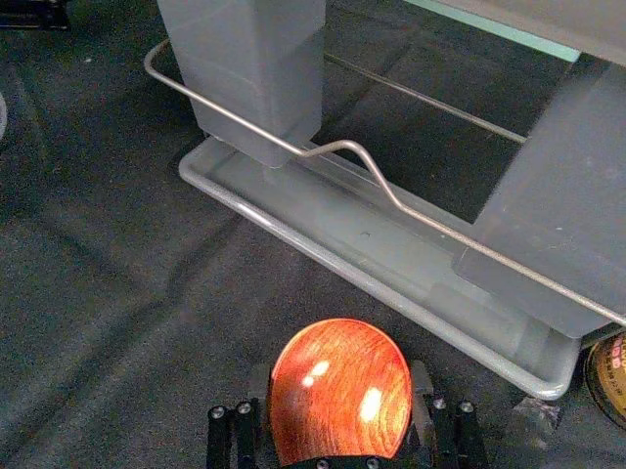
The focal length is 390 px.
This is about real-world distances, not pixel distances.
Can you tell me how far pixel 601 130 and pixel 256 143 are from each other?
0.449 ft

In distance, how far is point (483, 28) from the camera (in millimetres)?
339

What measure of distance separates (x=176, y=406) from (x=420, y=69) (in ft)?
0.972

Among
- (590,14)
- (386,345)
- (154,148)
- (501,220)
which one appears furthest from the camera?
(154,148)

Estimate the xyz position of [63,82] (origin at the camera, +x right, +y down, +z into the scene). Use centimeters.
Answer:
(-18.9, -11.7, 29.0)

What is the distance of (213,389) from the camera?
0.182m

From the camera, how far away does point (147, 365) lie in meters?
0.187

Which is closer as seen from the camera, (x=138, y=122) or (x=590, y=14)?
(x=590, y=14)

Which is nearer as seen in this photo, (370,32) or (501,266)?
(501,266)

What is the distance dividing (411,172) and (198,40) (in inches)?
6.16

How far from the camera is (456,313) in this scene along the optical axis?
197 mm

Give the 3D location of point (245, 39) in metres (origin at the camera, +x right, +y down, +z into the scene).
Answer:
(-0.025, -0.072, 0.141)

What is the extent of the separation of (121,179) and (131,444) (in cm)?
15.4

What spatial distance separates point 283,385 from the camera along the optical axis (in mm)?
169

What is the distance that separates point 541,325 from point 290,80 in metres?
0.167

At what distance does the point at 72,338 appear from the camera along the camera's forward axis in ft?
0.632

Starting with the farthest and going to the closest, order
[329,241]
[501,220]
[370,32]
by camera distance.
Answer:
1. [370,32]
2. [329,241]
3. [501,220]

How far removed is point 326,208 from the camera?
229 mm

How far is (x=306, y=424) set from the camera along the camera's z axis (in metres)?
0.165

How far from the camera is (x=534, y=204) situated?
0.119 m

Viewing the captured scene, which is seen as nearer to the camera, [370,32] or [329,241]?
[329,241]

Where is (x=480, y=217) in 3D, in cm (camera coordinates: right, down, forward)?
(6.1, -0.7, 13.8)

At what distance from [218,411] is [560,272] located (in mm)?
128
